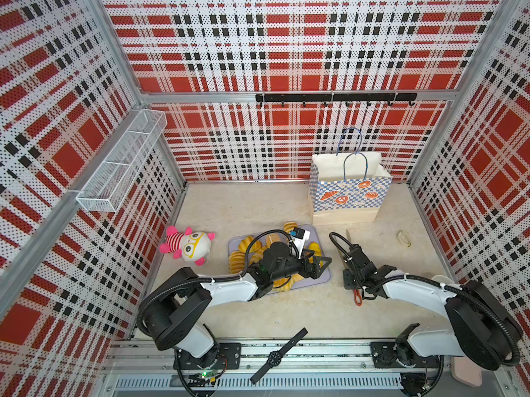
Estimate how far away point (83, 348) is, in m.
0.672
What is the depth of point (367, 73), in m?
0.871
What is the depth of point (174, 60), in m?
0.828
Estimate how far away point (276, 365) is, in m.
0.730
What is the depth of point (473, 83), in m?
0.857
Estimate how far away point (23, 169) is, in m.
0.523
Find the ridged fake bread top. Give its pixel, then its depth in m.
(289, 226), 1.008 m
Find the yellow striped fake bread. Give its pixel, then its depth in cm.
(314, 246), 95.1 cm
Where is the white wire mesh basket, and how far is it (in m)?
(105, 190), 0.692 m
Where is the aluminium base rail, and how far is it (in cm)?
(308, 365), 74.0 cm
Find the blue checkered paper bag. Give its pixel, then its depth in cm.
(348, 184), 88.8 cm
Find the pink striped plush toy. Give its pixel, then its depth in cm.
(189, 245), 91.8 cm
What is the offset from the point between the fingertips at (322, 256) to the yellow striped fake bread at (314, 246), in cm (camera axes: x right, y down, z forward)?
-0.8, -1.0, 14.4
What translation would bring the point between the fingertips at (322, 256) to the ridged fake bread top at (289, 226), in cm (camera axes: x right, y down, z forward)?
-10.6, -8.1, 20.1
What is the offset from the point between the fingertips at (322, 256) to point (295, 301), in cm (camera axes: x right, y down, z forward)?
-8.6, 17.0, 5.1
